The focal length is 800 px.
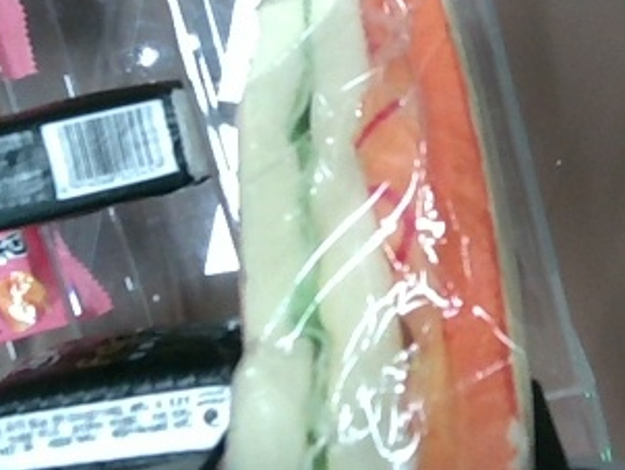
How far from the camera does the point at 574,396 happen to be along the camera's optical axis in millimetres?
359

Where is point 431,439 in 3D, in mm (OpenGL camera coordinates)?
(18, -30, -122)

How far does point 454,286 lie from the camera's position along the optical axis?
0.441ft

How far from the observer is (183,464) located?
131 millimetres

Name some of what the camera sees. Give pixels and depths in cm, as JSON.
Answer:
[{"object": "sandwich", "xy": [373, 305], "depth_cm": 13.6}]

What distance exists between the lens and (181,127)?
0.213 meters

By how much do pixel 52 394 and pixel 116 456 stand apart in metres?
0.024

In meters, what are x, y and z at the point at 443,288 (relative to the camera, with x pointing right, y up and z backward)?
(0.022, -0.009, -0.134)

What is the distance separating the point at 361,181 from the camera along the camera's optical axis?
0.488 ft

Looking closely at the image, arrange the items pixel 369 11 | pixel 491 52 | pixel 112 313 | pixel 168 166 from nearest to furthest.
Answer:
1. pixel 369 11
2. pixel 168 166
3. pixel 491 52
4. pixel 112 313

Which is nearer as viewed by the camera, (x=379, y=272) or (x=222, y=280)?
(x=379, y=272)

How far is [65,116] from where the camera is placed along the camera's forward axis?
21.7 cm

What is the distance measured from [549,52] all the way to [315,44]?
0.187 metres

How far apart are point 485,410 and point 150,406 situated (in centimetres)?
13.0

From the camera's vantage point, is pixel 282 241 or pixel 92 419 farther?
pixel 92 419

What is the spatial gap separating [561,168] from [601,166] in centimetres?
1.7

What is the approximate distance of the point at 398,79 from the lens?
6.20 inches

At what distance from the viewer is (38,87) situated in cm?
36.6
